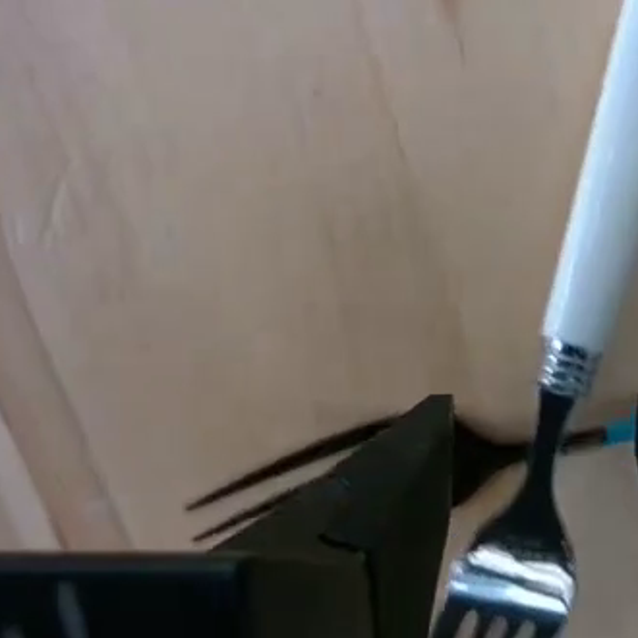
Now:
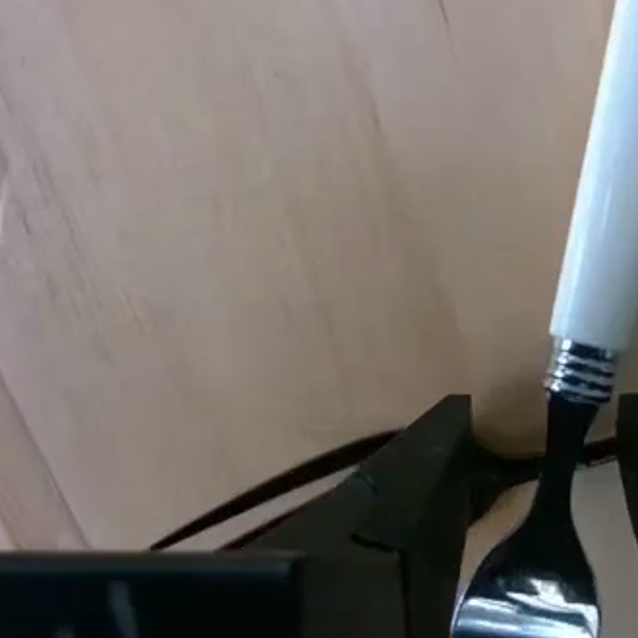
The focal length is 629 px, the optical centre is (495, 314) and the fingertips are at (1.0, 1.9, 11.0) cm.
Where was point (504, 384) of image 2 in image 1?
[497, 378]
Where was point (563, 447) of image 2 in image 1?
[548, 435]
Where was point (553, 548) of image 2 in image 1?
[539, 520]
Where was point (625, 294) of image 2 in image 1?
[609, 302]
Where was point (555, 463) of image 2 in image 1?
[542, 449]
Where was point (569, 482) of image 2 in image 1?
[550, 465]
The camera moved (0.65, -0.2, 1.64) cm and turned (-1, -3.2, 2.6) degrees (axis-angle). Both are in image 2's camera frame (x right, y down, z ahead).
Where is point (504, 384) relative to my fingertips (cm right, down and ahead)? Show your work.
In image 1: (497, 378)
Lens distortion: small
Without the rotation = (497, 378) rotated by (1, 3.2, -2.6) degrees = (535, 366)
Parallax in x = 535 - 504 = 31 px
Pixels from centre = 535 - 495 = 40 px
Depth = (focal length · move right - pixels from centre · move ahead) / parallax = (629 · 0.65 - 40 · 1.64) / 31 = (408.85 - 65.6) / 31 = 343.25 / 31 = 11.1 cm
Right of the camera = (x - centre x) · depth / focal length = (504 - 495) · 11.1 / 629 = 0.2 cm
Down from the camera = (y - centre y) · depth / focal length = (384 - 314) · 11.1 / 629 = 1.2 cm
Offset = (right, down, depth) - fingertips = (0.2, 1.2, 11.1) - (1.0, 1.9, 11.0) = (-0.8, -0.7, 0.1) cm
If I closed now, would that point be between the fingertips? yes
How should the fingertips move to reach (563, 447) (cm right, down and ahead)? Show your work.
In image 1: (548, 435)
Lens distortion: small
Without the rotation = (548, 435) rotated by (1, 3.2, -2.6) degrees = (589, 421)
Parallax in x = 589 - 563 = 26 px
Pixels from centre = 589 - 495 = 94 px
Depth = (focal length · move right - pixels from centre · move ahead) / parallax = (629 · 0.65 - 94 · 1.64) / 26 = (408.85 - 154.16) / 26 = 254.69 / 26 = 9.8 cm
Right of the camera = (x - centre x) · depth / focal length = (563 - 495) · 9.8 / 629 = 1.1 cm
Down from the camera = (y - centre y) · depth / focal length = (447 - 314) · 9.8 / 629 = 2.1 cm
Offset = (right, down, depth) - fingertips = (1.1, 2.1, 9.8) - (1.0, 1.9, 11.0) = (0.1, 0.2, -1.2) cm
If I closed now, would that point be between the fingertips? yes
